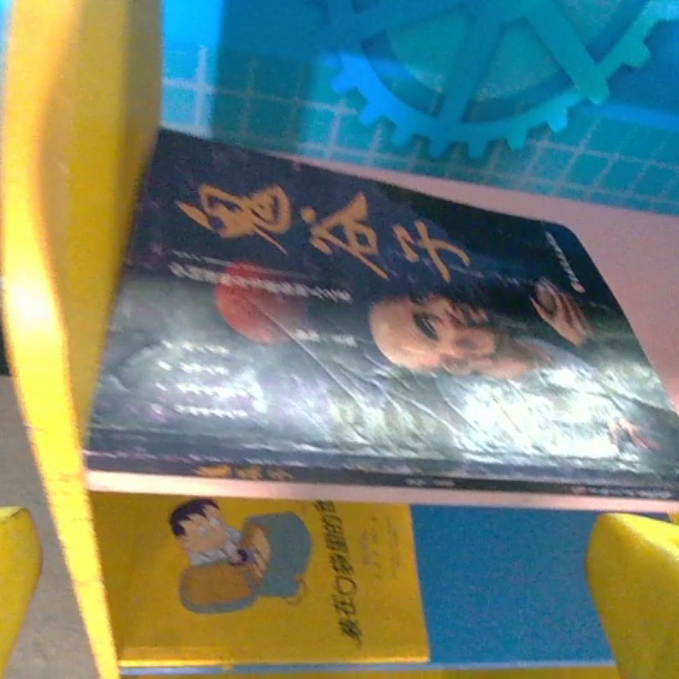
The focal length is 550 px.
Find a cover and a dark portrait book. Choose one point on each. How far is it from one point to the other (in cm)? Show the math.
Cover: at (244, 580), depth ≈ 38.8 cm
Dark portrait book: at (320, 326), depth ≈ 19.9 cm
Offset across the image ≈ 18.2 cm
Depth offset = 38.8 - 19.9 = 18.9 cm
Total distance = √(offset across the image² + depth offset²) = √(18.2² + 18.9²) = 26.2 cm
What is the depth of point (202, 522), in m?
0.408
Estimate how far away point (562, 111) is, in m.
0.465
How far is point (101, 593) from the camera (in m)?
0.238
